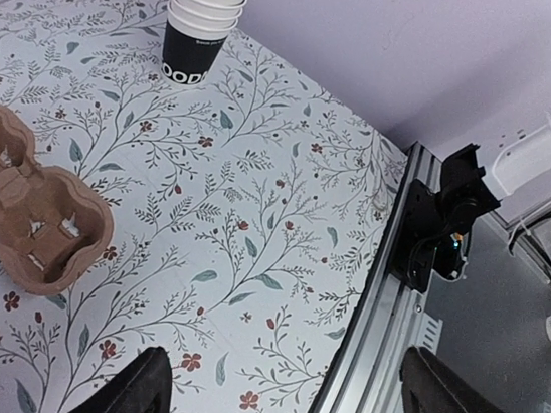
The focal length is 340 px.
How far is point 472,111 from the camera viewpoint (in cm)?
53.5

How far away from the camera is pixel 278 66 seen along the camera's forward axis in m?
0.549

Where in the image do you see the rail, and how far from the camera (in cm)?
(364, 331), 36.1 cm

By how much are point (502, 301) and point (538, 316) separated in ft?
0.497

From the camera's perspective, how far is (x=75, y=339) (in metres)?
0.241

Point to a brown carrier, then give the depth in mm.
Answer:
(32, 199), 251 mm

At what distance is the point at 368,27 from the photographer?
0.518 m

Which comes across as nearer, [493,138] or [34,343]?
[34,343]

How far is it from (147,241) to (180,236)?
0.112 ft

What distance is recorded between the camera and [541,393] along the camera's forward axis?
427mm

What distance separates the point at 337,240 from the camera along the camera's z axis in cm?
41.1

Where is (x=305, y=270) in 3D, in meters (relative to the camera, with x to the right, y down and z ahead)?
(0.032, 0.071, 0.371)

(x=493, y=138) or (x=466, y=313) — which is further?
(x=493, y=138)

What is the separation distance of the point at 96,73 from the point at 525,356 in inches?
31.77

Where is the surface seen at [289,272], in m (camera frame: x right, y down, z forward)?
(0.014, 0.071, 0.361)

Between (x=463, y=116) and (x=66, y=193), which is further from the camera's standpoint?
(x=463, y=116)

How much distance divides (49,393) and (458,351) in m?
0.478

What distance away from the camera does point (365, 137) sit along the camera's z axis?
54.8 cm

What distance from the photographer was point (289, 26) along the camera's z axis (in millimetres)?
574
